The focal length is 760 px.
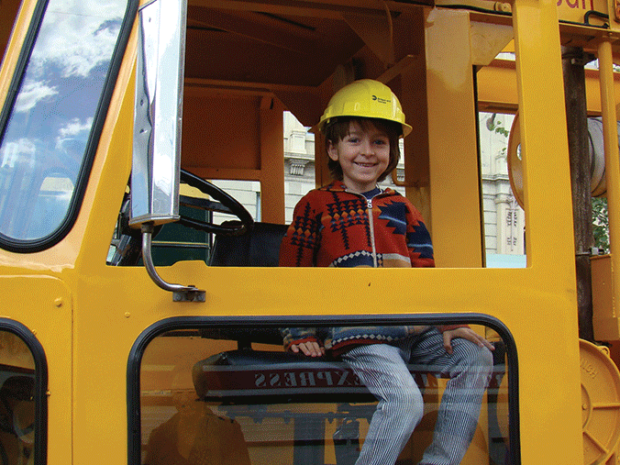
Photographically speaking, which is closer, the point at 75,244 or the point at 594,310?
the point at 75,244

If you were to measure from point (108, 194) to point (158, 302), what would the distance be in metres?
0.25

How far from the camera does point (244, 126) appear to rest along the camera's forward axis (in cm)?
378

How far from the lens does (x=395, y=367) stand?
184cm

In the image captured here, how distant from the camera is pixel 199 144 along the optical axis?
371cm

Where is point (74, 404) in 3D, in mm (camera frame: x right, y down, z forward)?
(-473, 347, 1548)

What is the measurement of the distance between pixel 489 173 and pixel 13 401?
14215 mm

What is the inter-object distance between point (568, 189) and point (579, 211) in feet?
4.08

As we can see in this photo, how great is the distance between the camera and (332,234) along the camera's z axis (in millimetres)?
2173

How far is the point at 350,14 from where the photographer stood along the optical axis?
2.35 metres

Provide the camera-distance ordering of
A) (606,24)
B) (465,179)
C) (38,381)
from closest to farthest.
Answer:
(38,381) → (465,179) → (606,24)

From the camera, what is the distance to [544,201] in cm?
192

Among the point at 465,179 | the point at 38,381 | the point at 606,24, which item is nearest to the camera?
the point at 38,381

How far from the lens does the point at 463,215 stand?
2.40 meters

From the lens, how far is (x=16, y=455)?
1.59 meters

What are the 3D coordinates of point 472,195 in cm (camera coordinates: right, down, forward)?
(53, -12, 242)

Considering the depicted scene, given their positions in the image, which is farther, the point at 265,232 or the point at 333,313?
the point at 265,232

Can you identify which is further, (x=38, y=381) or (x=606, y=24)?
(x=606, y=24)

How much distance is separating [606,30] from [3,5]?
2.19 m

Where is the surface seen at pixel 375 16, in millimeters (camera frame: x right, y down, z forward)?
(207, -679, 2377)

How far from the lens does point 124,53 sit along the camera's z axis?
1.72 meters

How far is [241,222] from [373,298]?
1.00 metres

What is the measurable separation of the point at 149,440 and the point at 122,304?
1.01 ft
